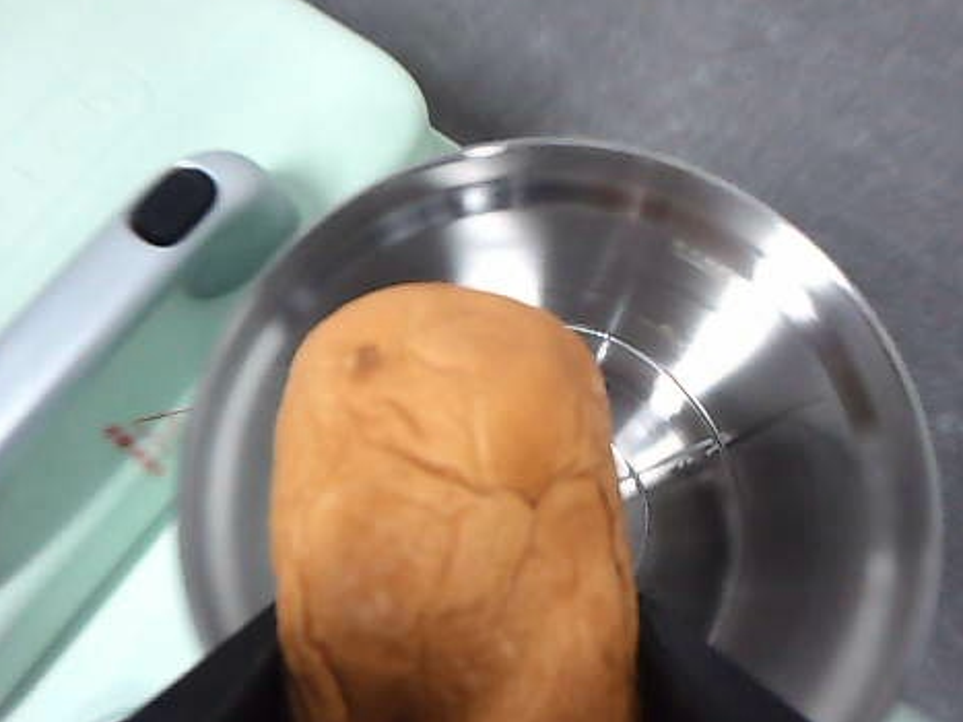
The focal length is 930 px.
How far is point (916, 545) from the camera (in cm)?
18.5
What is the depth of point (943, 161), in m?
0.366
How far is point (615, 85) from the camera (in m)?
0.378
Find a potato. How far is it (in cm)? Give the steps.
Location: (460, 599)
Edges: (278, 609), (636, 588)
Apparent span = sqrt((636 - 278)**2 + (609 - 588)**2) = 359 px
Actual span ~ 4.3 cm
Distance = focal length * actual span / apparent span = 930 * 4.3 / 359 = 11.1 cm
